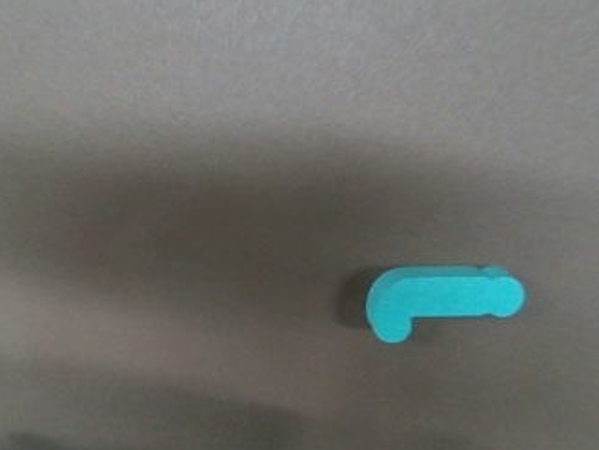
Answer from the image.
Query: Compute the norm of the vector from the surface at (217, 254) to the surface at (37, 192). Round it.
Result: 0.04 m
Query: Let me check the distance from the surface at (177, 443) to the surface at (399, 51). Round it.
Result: 0.10 m
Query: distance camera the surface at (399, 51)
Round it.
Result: 0.15 m
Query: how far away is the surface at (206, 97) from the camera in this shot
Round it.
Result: 0.15 m
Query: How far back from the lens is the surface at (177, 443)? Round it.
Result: 0.17 m
